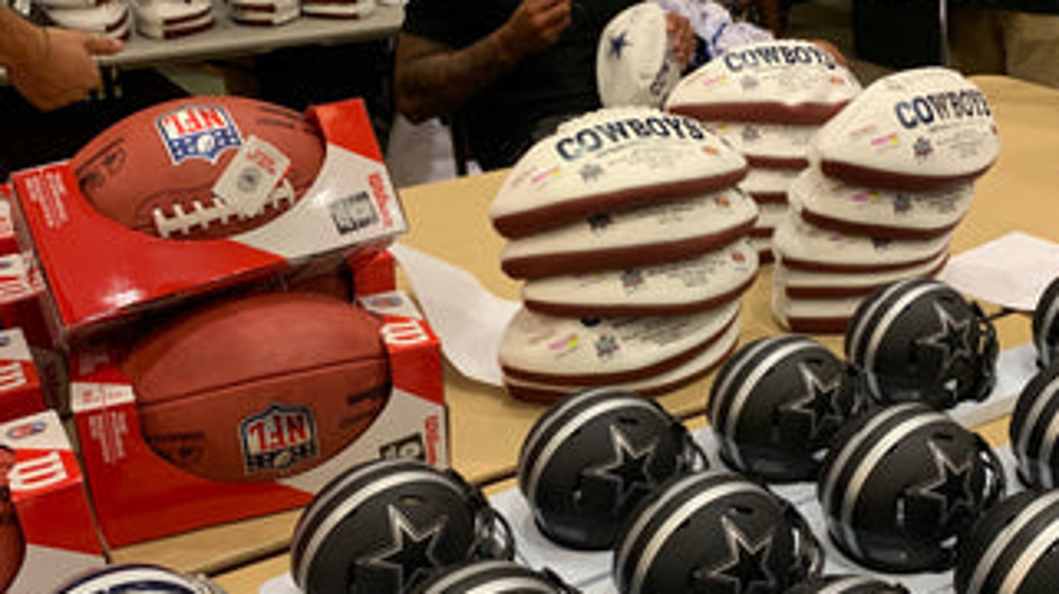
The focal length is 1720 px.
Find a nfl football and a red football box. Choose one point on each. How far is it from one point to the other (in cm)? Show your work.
Nfl football: pixel (258, 384), depth ≈ 144.2 cm
Red football box: pixel (212, 499), depth ≈ 147.1 cm
Difference in the image plane ≈ 11.0 cm
Depth difference = 147.1 − 144.2 = 2.9 cm
Distance = √(difference in the image plane² + depth difference²) = √(11.0² + 2.9²) = 11.4 cm
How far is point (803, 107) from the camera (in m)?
1.83
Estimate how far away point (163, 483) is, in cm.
144.3
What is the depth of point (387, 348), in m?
1.48
